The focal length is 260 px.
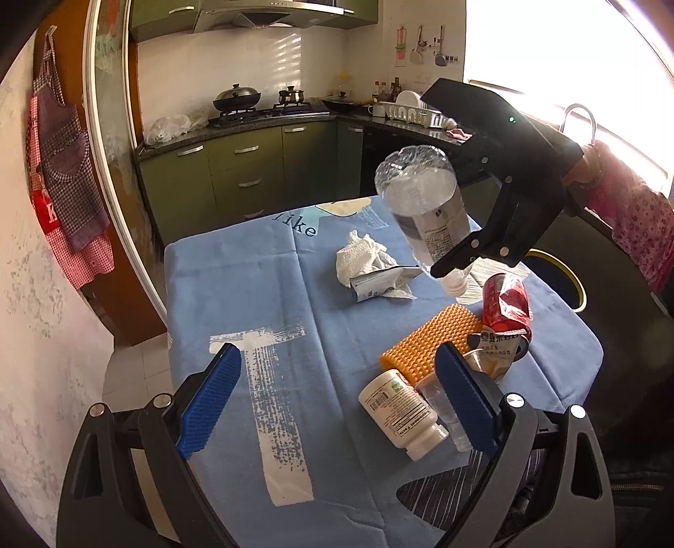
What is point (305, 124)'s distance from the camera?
1.444 meters

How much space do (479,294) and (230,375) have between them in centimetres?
37.6

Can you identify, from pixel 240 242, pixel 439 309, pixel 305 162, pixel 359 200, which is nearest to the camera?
pixel 439 309

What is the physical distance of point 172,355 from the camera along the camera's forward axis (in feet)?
0.887

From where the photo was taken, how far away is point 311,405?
240mm

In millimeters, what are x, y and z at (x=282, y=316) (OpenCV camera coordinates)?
(-66, 49, 326)

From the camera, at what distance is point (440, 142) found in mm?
1002

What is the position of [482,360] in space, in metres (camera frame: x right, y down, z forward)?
(0.155, 0.086, 0.229)

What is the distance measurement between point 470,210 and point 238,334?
42.96 inches

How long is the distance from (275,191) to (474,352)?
1.636 m

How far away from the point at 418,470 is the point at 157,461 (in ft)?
0.752

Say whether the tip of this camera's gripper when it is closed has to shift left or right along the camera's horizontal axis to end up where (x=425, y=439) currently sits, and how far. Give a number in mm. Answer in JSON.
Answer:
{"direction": "right", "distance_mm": 76}

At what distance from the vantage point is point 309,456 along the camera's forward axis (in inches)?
7.79

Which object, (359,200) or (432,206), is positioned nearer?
(432,206)

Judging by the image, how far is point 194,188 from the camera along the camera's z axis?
1303mm

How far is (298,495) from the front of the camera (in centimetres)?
16.7

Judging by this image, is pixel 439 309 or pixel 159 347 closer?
pixel 439 309

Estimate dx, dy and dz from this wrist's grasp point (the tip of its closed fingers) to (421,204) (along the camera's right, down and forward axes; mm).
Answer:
(64, -89, 48)

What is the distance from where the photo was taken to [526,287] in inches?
14.85

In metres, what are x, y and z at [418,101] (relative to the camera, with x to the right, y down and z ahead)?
(0.540, -1.126, 1.310)

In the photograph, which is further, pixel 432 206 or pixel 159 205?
pixel 159 205

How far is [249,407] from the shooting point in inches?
9.16

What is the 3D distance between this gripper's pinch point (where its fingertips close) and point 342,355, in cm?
16.4

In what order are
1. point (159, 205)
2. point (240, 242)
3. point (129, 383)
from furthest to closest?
1. point (159, 205)
2. point (129, 383)
3. point (240, 242)

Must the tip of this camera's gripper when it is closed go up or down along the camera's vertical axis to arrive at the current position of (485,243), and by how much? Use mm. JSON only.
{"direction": "up", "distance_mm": 63}

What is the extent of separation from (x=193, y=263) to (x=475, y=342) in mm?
419

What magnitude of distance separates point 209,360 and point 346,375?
0.522 ft
